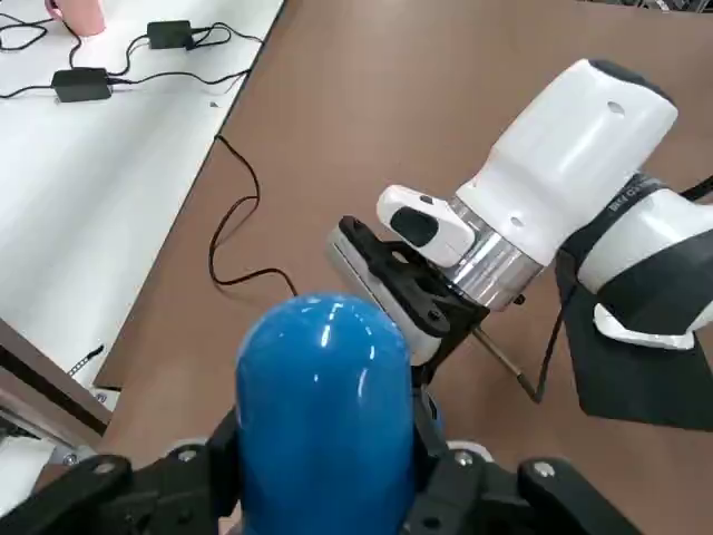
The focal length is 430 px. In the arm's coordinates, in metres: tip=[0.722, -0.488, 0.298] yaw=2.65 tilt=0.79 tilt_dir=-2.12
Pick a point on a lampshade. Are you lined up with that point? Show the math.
Lampshade: pixel (323, 401)
Spot straight below the gripper: (335, 413)
Gap right in the image ≈ -0.003 m
Gap up in the image ≈ -0.012 m (as if seen from straight overhead; perspective puts the point's pixel above the landing spot)
Image right, in the arm's axes = (cos(yaw), sin(yaw)) = (cos(2.65), sin(2.65)) = (-0.882, 0.472)
Image up, in the arm's axes = (-sin(yaw), cos(yaw)) = (-0.472, -0.882)
Move = gap right * image right + gap up * image up = -0.003 * (-0.882, 0.472) + (-0.012) * (-0.472, -0.882) = (0.008, 0.009) m
New position = tip + move = (0.722, -0.488) + (0.008, 0.009) = (0.730, -0.479) m
Length of the move = sqrt(0.008^2 + 0.009^2) = 0.012 m
Lined up (within 0.02 m)? 0.012 < 0.02, so yes
